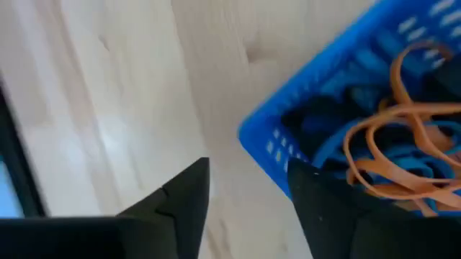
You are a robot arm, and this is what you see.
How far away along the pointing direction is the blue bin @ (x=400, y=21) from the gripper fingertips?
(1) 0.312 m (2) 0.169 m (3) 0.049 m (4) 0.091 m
3
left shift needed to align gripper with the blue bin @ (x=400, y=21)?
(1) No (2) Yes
1
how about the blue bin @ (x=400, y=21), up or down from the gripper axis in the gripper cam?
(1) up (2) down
1
